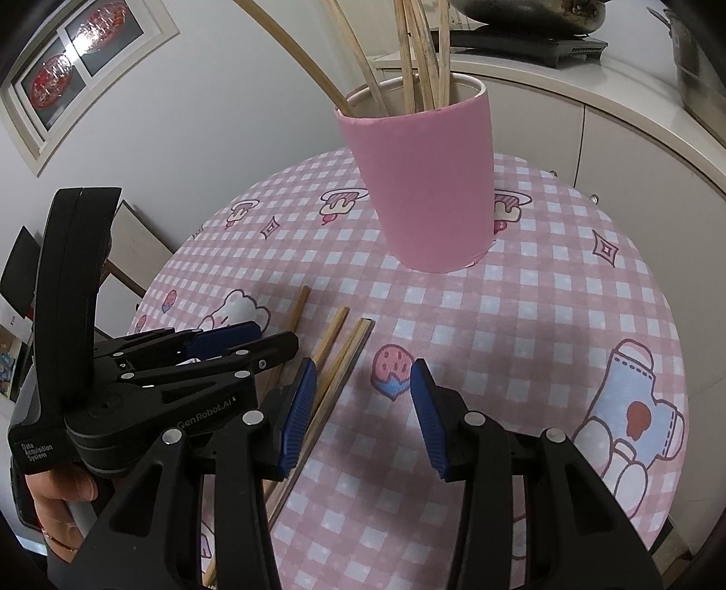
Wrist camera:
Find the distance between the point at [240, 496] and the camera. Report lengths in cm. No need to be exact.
around 5 cm
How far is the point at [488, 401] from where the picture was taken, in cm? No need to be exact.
around 13 cm
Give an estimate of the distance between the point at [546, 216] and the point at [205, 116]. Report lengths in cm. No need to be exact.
around 149 cm
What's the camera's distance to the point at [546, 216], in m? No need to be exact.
around 0.17 m
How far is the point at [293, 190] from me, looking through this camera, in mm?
around 302 mm
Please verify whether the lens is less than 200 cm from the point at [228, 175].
yes
